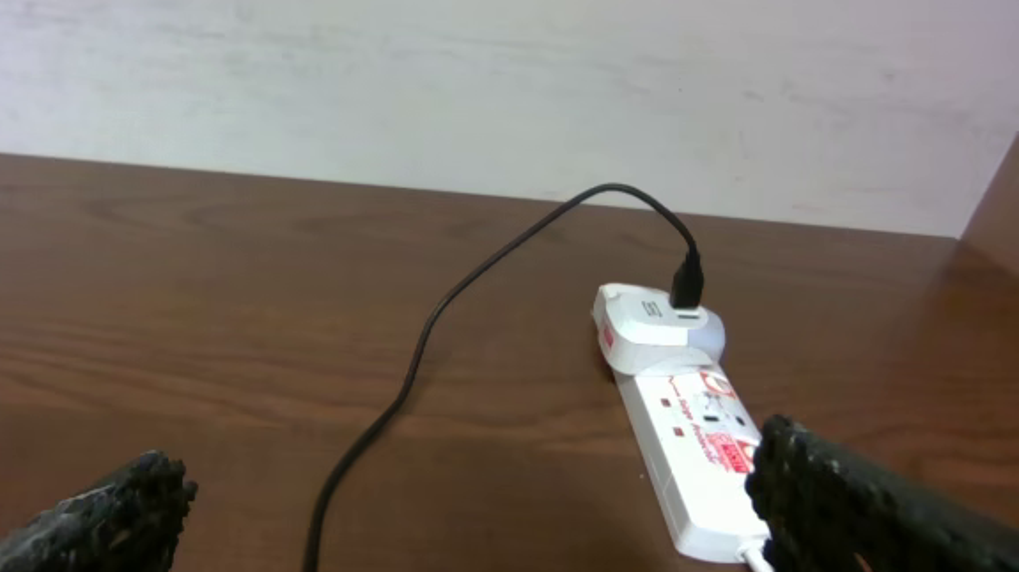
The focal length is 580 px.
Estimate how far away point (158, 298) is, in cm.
41.4
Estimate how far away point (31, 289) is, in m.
0.410
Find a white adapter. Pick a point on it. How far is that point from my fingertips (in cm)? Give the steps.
Where the fingertips would meet: at (445, 488), depth ≈ 9.5 cm
White adapter: at (661, 342), depth ≈ 33.3 cm
Ahead = object depth - fingertip depth = 33.3 - 9.5 = 23.8 cm
Right of the fingertips ≈ 12.5 cm
Down from the fingertips ≈ 0.3 cm
Distance = √(ahead² + right² + down²) = √(23.8² + 12.5² + 0.3²) = 26.9 cm
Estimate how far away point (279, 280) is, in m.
0.448
